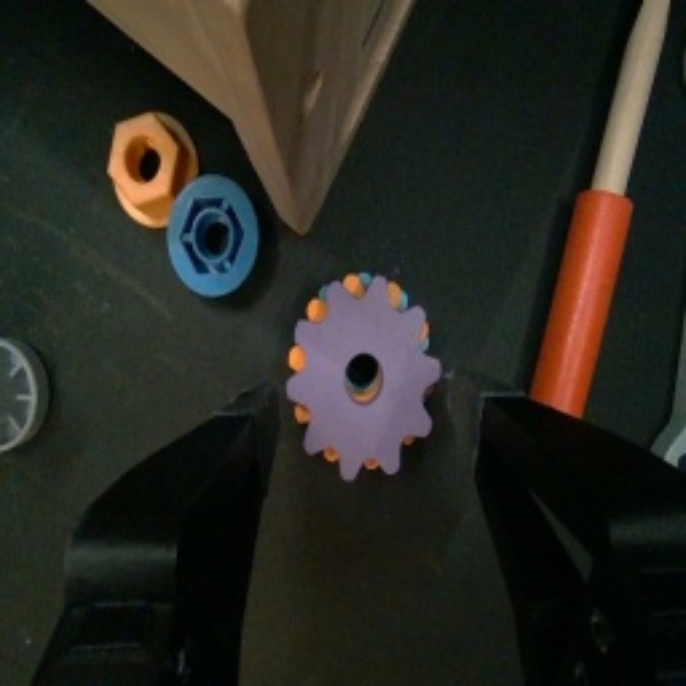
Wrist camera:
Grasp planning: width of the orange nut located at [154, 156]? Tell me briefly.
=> Around 31 millimetres, I'd say.
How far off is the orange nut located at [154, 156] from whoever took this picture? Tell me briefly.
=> It's about 165 millimetres away.
